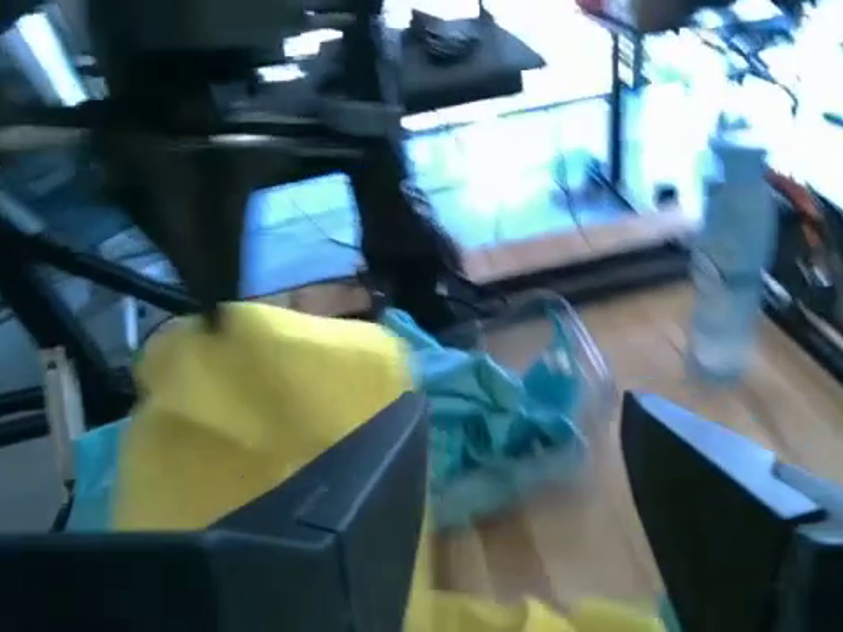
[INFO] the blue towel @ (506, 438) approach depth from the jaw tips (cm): 29.2
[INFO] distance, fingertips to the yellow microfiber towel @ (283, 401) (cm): 13.1
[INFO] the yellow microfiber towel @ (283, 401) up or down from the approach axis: down
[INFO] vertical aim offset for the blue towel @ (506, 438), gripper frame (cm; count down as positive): 19.1
